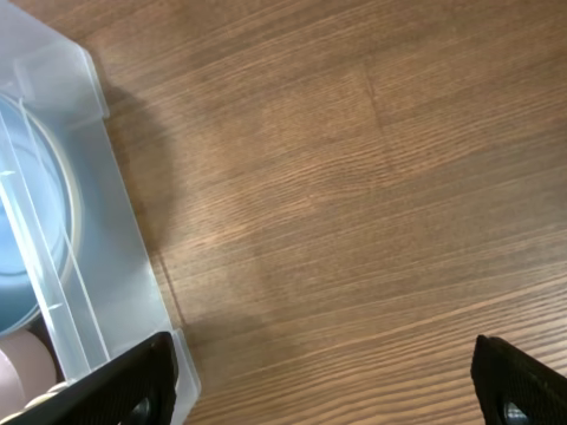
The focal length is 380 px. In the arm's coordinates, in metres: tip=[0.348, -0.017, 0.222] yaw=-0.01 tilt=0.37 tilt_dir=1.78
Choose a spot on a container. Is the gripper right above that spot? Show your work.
Container: pixel (113, 272)
Going straight down, the gripper lands at: (358, 234)
Offset right in the image ~ -0.190 m
Offset up in the image ~ -0.027 m
Image right, in the arm's axes = (cos(yaw), sin(yaw)) = (cos(-0.01), sin(-0.01)) = (1.000, -0.010)
Image up, in the arm's axes = (-sin(yaw), cos(yaw)) = (0.010, 1.000)
Move = offset right * image right + offset up * image up = -0.190 * (1.000, -0.010) + (-0.027) * (0.010, 1.000) = (-0.190, -0.025) m
Target = tip + move = (0.348, -0.017) + (-0.190, -0.025) = (0.158, -0.042) m
Distance to move = sqrt((-0.190)**2 + (-0.025)**2) = 0.192 m
Lined up (within 0.02 m)? 0.192 >= 0.02, so no
